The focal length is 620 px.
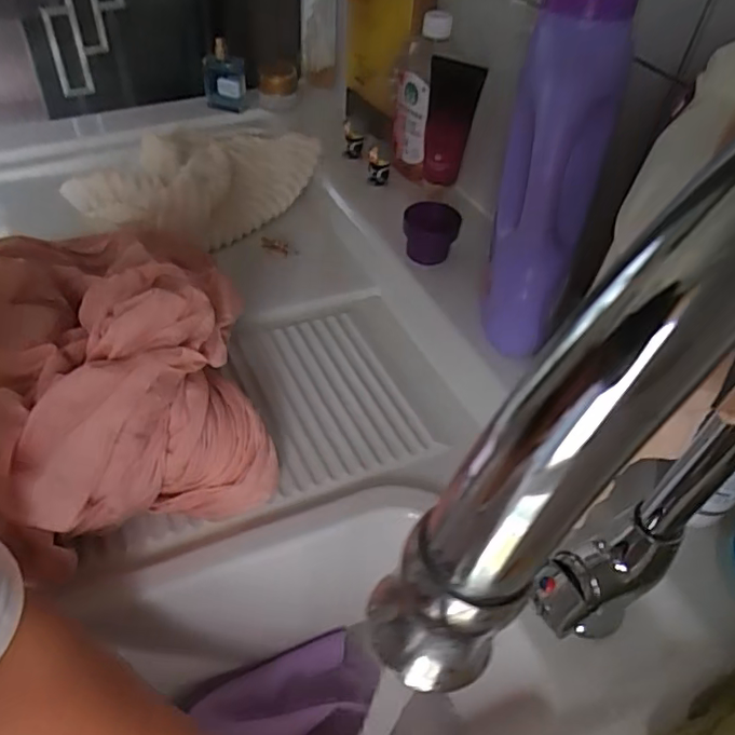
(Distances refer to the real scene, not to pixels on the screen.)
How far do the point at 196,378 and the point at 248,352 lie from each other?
7.22 inches

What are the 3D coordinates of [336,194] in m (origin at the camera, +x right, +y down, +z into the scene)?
(-0.040, -0.207, 0.768)

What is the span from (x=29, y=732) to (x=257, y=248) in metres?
0.532

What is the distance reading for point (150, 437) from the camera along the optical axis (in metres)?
0.398

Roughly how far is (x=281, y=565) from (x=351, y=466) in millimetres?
103

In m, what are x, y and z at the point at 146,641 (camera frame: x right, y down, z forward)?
(-0.165, 0.203, 0.436)

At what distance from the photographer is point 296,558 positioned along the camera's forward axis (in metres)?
0.471

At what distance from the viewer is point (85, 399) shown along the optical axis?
0.361 m

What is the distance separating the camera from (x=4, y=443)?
0.345m

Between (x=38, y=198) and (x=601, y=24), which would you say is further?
(x=38, y=198)

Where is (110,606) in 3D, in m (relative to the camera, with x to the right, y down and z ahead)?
(-0.175, 0.162, 0.399)

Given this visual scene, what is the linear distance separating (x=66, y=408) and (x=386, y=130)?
1.860 feet

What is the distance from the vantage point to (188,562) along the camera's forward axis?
43.1cm

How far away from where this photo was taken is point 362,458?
52.5 centimetres

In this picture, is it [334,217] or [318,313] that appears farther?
[334,217]

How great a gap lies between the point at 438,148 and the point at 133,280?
42.0 centimetres

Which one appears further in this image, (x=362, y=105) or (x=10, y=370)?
(x=362, y=105)

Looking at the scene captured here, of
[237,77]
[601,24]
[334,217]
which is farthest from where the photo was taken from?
[237,77]

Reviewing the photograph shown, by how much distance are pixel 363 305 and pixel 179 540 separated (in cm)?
33.9

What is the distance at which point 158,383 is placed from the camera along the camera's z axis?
0.390m

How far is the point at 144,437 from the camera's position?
0.390 metres

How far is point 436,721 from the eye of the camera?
518 millimetres

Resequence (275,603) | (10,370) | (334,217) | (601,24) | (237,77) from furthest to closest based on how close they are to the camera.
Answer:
1. (237,77)
2. (334,217)
3. (275,603)
4. (601,24)
5. (10,370)
